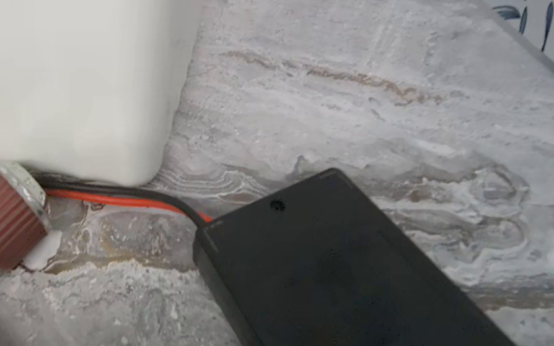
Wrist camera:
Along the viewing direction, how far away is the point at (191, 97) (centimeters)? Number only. 23.6
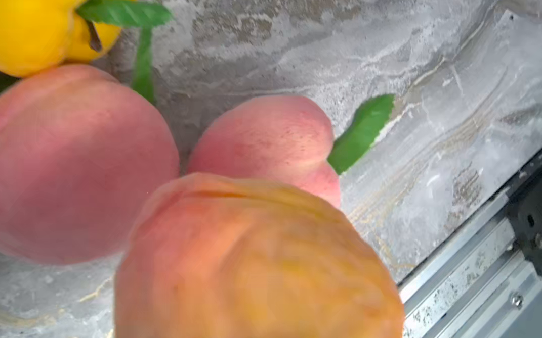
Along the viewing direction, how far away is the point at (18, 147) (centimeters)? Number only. 10.9
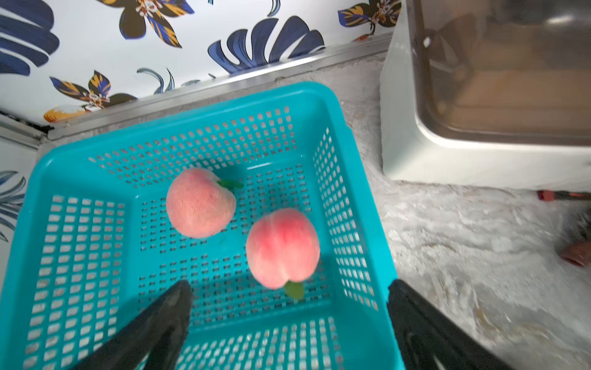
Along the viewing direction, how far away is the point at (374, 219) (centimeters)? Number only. 17.3
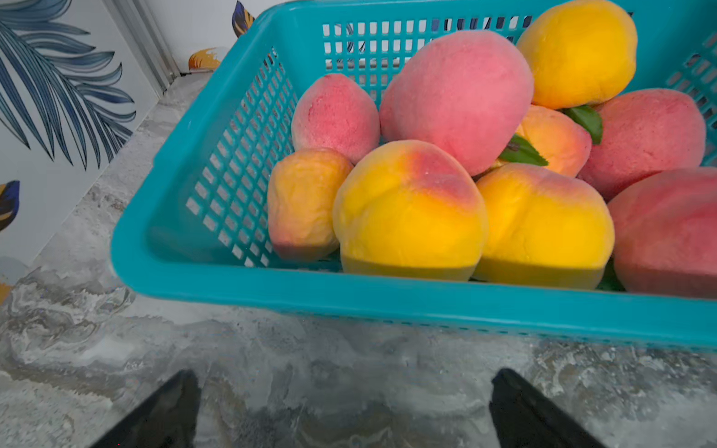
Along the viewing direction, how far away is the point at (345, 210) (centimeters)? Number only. 14.6
